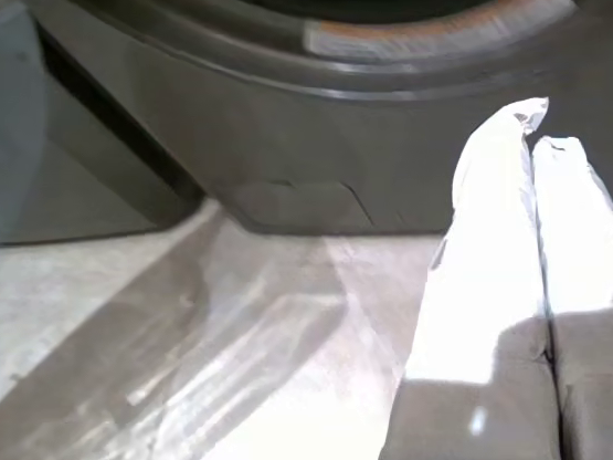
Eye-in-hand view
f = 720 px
**How long would a straight line from the spot at pixel (257, 314) to the spot at pixel (505, 80) be?
a: 10.8 inches
b: 18.9 inches
c: 33.2 inches**
b

**Need depth of the spot at pixel (333, 374) from the camera.
a: 34.1 inches
b: 17.5 inches**
a

**the camera and the spot at pixel (124, 14) less than 30 inches apart?
a: No
b: Yes**
b

**What's the camera's distance to the spot at pixel (505, 80)?
a: 33.2 inches
b: 23.4 inches**
b

